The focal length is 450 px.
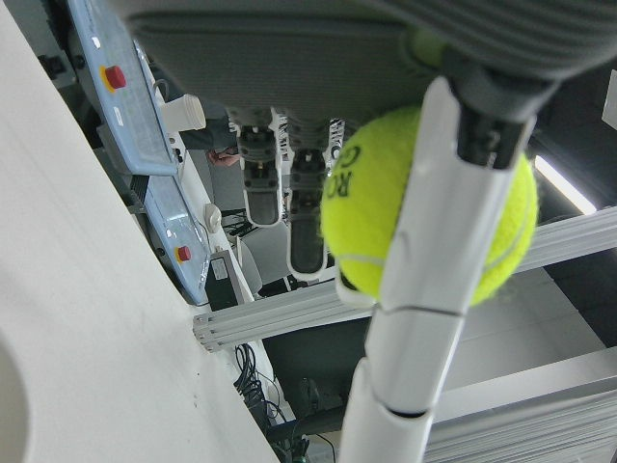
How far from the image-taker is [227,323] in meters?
0.67

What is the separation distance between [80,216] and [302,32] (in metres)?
0.41

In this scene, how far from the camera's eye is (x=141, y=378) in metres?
0.46

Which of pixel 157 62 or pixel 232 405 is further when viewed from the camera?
pixel 232 405

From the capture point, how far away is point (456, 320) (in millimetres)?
81

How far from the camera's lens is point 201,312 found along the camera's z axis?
0.74 metres

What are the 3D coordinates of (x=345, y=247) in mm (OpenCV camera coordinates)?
(8, 4, 99)

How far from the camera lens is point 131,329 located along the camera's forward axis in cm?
46.5

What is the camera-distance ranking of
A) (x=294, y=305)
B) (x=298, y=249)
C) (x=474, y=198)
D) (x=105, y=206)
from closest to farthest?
(x=474, y=198) < (x=298, y=249) < (x=105, y=206) < (x=294, y=305)

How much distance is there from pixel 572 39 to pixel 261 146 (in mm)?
139

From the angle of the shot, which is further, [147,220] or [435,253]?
[147,220]

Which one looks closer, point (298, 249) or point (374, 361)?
point (374, 361)

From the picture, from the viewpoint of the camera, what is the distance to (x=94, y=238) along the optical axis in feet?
1.43

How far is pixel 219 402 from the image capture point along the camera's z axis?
2.267 feet

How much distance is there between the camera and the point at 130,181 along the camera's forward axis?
0.59 m

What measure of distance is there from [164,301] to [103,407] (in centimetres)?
21.7

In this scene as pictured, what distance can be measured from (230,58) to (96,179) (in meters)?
0.45

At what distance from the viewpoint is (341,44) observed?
0.08 m

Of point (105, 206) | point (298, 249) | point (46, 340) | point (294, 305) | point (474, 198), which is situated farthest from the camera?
point (294, 305)

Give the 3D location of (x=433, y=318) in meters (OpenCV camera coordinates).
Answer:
(0.022, 0.016, 0.080)

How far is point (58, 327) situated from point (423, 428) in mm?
333

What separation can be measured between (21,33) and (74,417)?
1.135 feet

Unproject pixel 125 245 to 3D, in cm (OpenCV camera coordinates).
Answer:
(-20.8, 1.8, 50.3)
